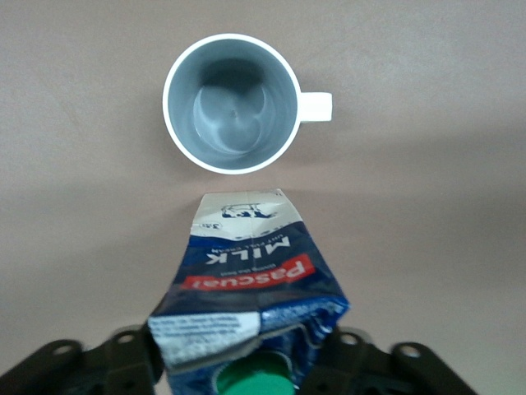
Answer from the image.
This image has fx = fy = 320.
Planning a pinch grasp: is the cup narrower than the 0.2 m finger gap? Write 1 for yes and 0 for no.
1
